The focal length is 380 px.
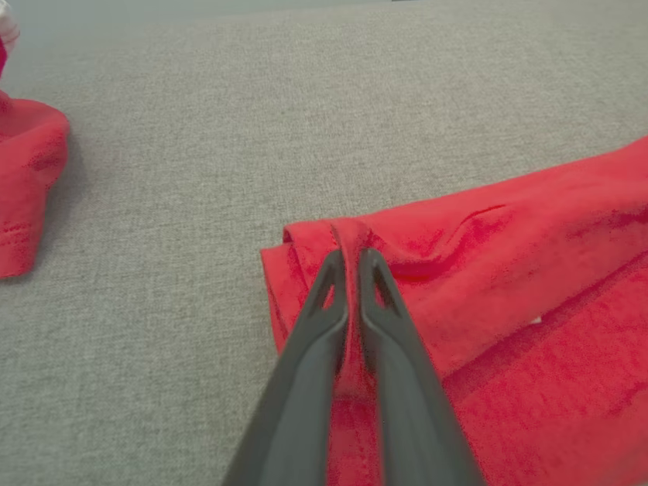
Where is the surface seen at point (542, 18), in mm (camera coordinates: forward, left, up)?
(277, -168, 173)

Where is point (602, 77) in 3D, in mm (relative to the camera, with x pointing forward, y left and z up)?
(220, -172, 102)

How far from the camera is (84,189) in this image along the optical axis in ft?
0.594

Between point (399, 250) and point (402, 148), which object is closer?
point (399, 250)

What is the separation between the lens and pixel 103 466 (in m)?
0.115

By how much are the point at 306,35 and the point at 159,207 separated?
0.185 meters

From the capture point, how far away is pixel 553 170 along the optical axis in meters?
0.163

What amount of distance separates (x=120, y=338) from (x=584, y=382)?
0.157m

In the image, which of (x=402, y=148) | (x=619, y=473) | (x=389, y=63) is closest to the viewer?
(x=619, y=473)

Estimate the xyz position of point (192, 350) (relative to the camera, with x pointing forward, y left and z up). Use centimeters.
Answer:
(13.3, 4.5, -3.7)

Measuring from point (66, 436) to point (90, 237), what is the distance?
0.078 m

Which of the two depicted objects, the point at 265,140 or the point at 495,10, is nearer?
the point at 265,140

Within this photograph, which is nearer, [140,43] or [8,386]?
[8,386]

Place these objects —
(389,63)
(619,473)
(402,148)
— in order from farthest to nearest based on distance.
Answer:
1. (389,63)
2. (402,148)
3. (619,473)

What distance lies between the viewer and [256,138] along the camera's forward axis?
0.197 meters

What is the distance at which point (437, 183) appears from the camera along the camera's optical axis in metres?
0.171

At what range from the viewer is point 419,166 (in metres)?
0.178

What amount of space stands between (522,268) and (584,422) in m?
0.050

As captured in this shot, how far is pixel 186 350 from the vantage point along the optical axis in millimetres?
133

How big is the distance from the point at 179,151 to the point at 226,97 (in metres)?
0.052

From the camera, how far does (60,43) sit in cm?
29.5

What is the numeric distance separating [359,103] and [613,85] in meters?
0.154

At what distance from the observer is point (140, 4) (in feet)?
1.795
